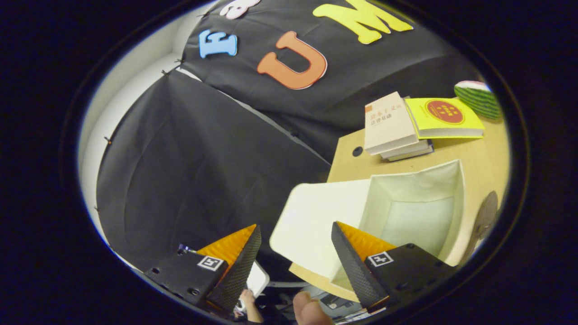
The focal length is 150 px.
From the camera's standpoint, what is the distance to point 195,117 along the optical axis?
2.452ft

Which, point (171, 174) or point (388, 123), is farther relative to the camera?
point (171, 174)

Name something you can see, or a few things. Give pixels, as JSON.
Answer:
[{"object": "wooden table", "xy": [474, 155]}, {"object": "yellow book", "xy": [445, 118]}, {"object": "white fabric storage box", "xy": [454, 198]}]

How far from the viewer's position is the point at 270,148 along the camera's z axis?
2.937 feet

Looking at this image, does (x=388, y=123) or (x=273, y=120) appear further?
(x=273, y=120)

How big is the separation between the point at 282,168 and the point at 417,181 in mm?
763

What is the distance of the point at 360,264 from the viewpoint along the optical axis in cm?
6.6

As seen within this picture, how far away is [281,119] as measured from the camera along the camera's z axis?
3.075ft

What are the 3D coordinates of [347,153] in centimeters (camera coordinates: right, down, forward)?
(25.5, -8.0, 66.6)

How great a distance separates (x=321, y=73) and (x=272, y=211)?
35.89 inches

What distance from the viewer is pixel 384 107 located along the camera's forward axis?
1.425 ft

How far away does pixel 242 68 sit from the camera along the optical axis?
672mm

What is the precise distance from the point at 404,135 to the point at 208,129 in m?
0.958

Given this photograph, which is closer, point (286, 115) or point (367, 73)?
point (367, 73)

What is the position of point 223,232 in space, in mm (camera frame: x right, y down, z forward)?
(-416, 438, 731)

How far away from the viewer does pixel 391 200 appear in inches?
12.78

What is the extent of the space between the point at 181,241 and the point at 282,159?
2.888ft

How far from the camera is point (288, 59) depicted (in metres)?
0.548
